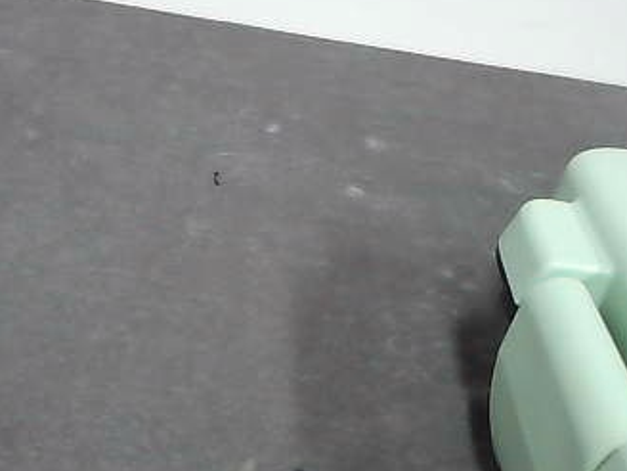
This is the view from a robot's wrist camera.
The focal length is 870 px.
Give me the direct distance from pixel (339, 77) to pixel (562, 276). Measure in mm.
382mm
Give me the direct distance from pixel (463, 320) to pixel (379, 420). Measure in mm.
84mm
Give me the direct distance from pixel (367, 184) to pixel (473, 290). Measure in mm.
106mm
